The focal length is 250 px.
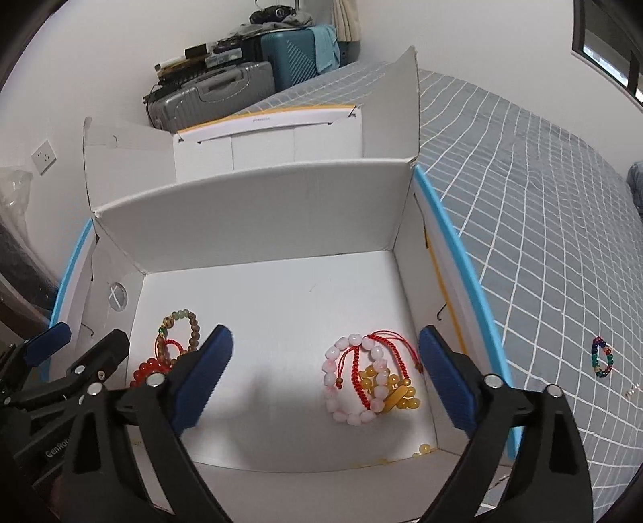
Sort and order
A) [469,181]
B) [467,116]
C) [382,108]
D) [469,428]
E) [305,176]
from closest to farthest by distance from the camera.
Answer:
[469,428]
[305,176]
[382,108]
[469,181]
[467,116]

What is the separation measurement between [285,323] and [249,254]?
0.086 meters

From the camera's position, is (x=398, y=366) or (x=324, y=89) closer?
(x=398, y=366)

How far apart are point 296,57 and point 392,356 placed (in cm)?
102.8

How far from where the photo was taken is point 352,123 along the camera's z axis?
37.4cm

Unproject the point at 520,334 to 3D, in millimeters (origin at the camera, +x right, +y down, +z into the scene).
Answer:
(217, 82, 209)

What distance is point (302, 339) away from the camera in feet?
0.735

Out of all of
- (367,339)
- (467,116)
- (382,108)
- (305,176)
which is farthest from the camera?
(467,116)

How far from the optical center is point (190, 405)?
0.064 metres

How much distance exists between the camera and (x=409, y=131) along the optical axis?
0.191 m

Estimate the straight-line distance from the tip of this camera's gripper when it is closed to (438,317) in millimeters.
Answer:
91

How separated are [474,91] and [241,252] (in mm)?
1026

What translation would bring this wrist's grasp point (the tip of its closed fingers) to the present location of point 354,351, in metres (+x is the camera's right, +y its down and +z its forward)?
(0.022, 0.044, 0.082)

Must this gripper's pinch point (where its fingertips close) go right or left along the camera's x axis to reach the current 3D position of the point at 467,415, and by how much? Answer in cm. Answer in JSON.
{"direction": "right", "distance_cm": 4.3}

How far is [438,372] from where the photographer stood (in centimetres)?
8.4

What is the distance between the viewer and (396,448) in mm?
162

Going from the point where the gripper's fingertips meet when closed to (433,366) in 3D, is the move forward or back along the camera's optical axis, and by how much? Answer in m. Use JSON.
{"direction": "back", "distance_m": 0.041}

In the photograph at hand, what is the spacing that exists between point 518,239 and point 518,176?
0.243 meters

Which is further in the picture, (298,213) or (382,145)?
(382,145)

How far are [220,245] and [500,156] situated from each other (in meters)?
0.635

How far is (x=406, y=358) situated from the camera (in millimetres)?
209

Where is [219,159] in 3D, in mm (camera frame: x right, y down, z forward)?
(-189, -178, 373)

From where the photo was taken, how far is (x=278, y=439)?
0.558ft

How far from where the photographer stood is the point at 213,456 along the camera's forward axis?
0.155 meters

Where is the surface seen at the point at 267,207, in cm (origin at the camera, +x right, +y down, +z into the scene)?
(-5.4, -4.9, 21.2)

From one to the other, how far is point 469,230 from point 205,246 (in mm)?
339
